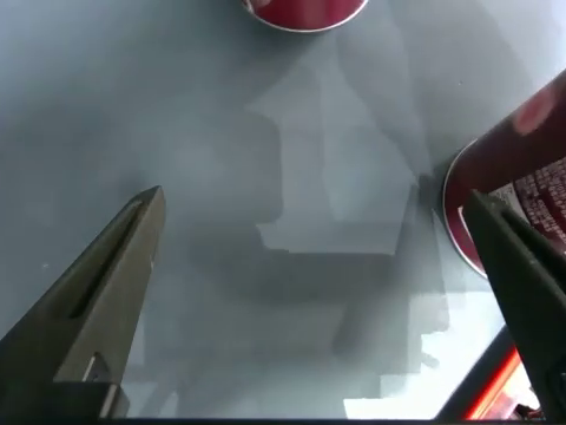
Please compare point column 515, row 283 and point column 488, row 112 and say which is nearer to the camera.
Answer: Point column 515, row 283
depth from camera for point column 52, row 141
No need to be exact. Say it as you would aloud.
Answer: Seventeen centimetres
What's the depth to point column 86, row 204? No need to be exact. Say it as you would aloud.
Answer: Sixteen centimetres
With point column 99, row 295 as zero, what's the depth of point column 307, row 57? No need to be exact. Say it as you would aloud.
Answer: Ten centimetres
